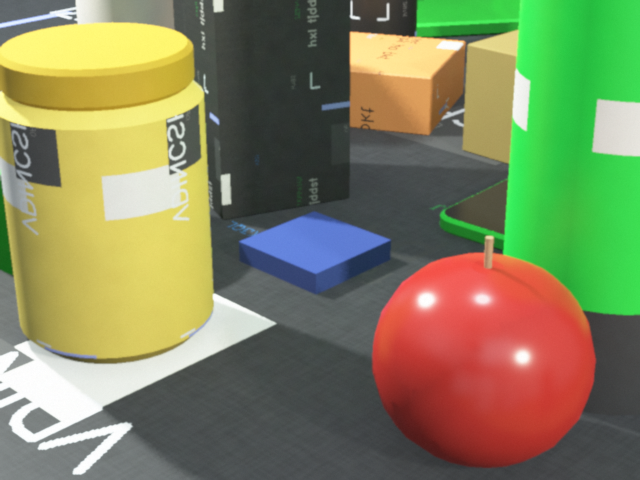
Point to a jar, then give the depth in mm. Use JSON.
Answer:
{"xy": [106, 190], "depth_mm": 401}

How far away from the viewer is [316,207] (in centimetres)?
57.8

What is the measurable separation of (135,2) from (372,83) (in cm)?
14.7

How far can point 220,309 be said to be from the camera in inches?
18.78

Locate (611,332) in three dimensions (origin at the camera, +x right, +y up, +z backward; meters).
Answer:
(0.099, -0.032, -0.389)

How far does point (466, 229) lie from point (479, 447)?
202 millimetres

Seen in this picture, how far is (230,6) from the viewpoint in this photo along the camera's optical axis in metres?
0.52

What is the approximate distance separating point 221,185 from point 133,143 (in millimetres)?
158

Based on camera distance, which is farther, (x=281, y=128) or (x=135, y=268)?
(x=281, y=128)

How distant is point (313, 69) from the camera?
0.55m

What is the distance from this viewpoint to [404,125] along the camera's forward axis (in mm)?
681

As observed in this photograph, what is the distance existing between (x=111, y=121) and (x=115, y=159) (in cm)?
1.3

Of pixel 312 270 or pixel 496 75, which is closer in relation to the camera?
pixel 312 270

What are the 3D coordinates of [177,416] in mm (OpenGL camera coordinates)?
(-50, -62, -403)

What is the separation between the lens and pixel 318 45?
1.798 feet

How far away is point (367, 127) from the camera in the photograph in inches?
27.14

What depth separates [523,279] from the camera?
0.35 m

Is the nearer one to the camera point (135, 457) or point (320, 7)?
point (135, 457)
